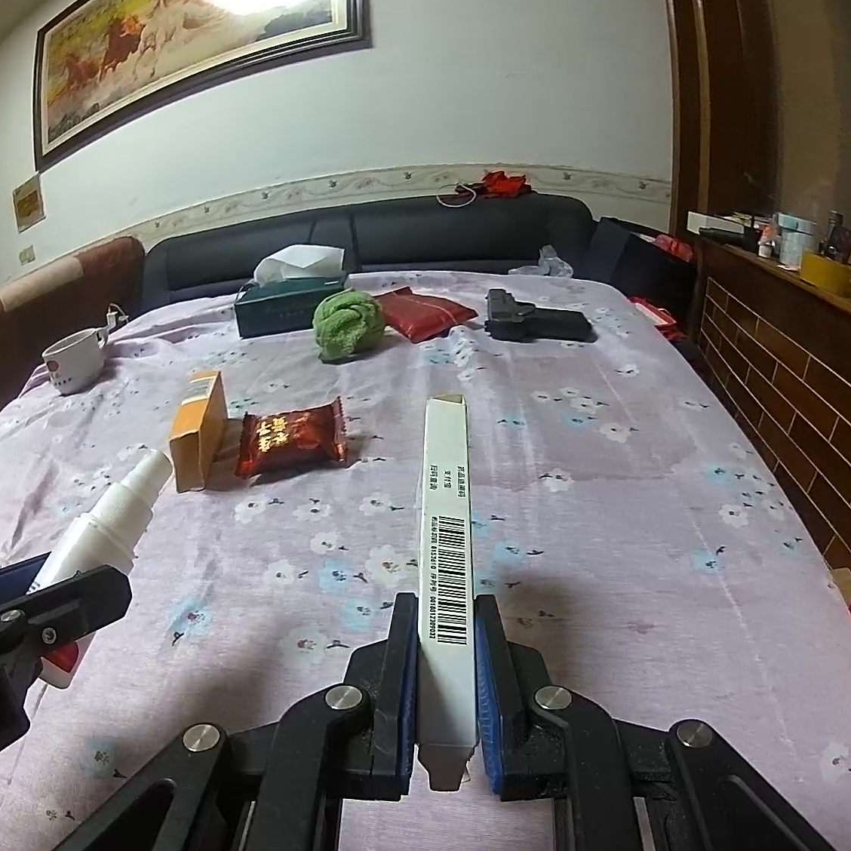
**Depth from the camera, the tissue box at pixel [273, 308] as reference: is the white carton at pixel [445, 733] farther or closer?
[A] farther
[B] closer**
[B] closer

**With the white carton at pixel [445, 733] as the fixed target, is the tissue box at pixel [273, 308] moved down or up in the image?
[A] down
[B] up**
[A] down

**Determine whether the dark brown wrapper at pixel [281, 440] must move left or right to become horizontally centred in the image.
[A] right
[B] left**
[A] right

